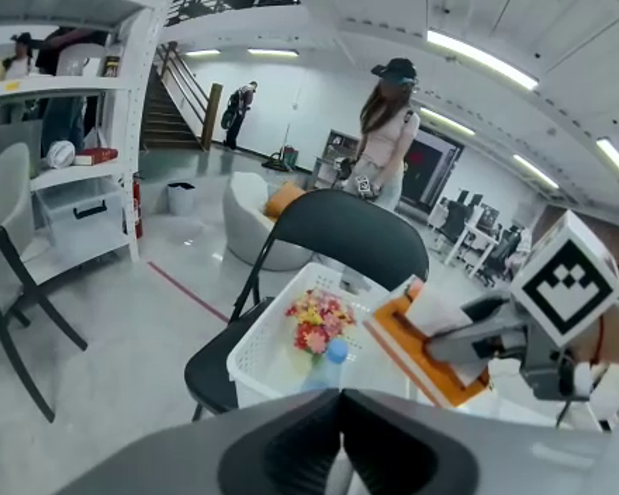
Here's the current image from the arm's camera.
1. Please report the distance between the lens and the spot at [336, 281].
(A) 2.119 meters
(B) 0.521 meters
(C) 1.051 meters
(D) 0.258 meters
(B)
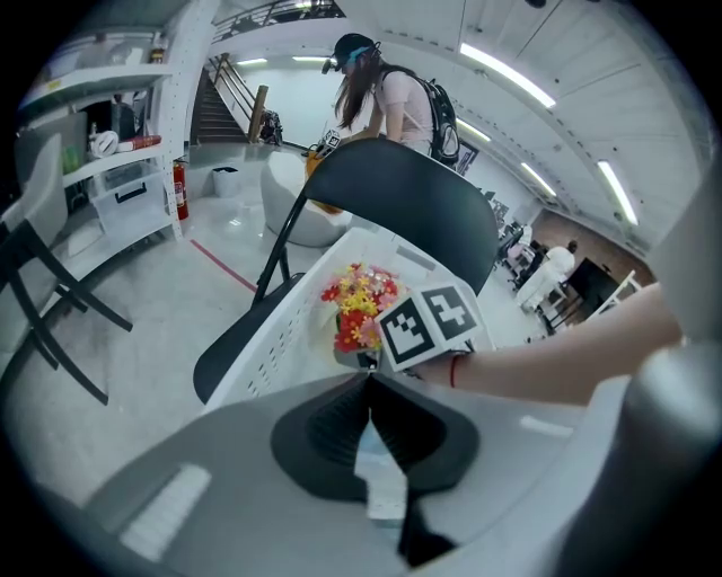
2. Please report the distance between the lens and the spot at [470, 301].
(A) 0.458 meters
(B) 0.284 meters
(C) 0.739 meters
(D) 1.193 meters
(B)
